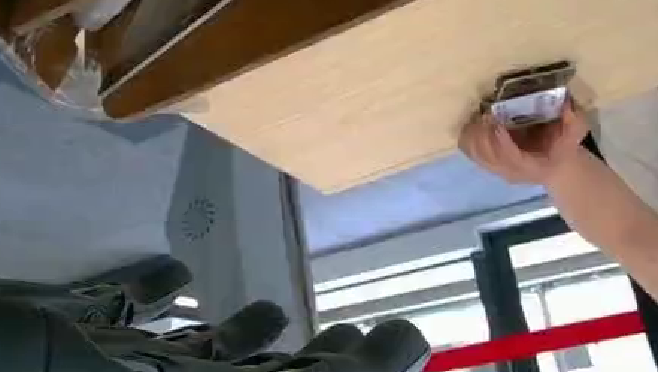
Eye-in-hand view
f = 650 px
What's the depth of the spot at pixel (55,220) in this frame in metres?
Answer: 2.7 m.
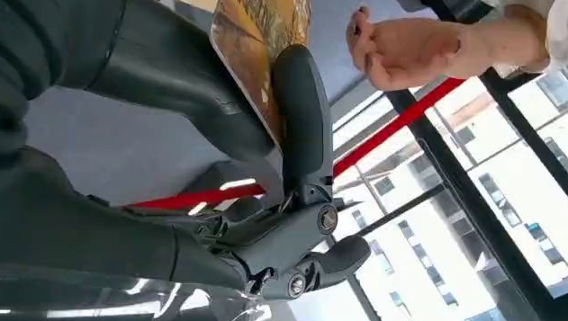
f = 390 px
What's the depth of the spot at pixel (128,165) in this frame in metres?
Answer: 2.6 m.
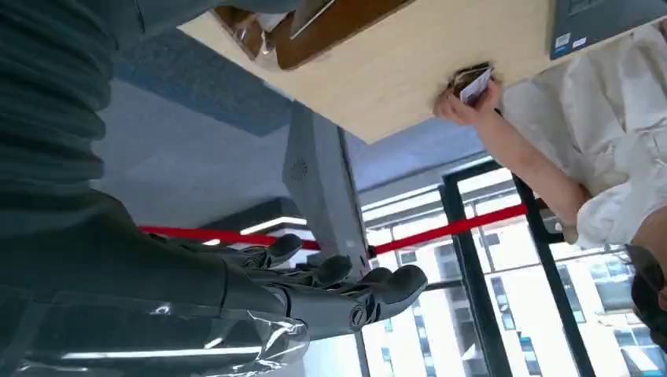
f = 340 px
What's the depth of the spot at pixel (462,341) in this frame in metres?
Answer: 3.3 m.
